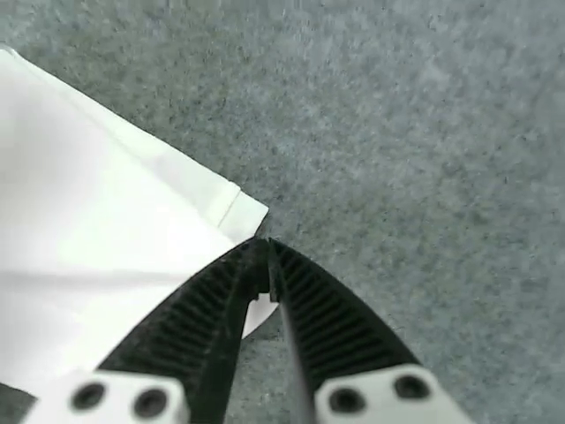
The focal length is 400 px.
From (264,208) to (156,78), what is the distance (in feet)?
0.297

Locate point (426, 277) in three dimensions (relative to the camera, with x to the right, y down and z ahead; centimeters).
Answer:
(8.9, 4.3, 23.9)

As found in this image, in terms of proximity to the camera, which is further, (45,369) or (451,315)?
(451,315)

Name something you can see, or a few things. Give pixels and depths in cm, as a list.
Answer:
- white shirt (96, 220): 20.9 cm

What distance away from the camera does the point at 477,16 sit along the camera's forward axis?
23.4 centimetres

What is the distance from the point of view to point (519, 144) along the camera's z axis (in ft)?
0.793

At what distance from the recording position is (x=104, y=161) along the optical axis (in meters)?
0.209

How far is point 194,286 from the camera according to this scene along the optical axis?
0.109 m

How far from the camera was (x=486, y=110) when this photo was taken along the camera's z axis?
23.8 cm

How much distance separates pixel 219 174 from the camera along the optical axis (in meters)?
0.220

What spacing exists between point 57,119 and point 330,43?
0.493ft

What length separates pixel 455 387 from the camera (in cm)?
24.7

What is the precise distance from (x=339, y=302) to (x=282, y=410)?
0.527 feet

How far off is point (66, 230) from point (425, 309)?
8.10 inches

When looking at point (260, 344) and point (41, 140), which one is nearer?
point (41, 140)

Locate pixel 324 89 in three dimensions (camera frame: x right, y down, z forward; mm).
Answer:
(26, -65, 224)

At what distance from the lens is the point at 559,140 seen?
24.5cm
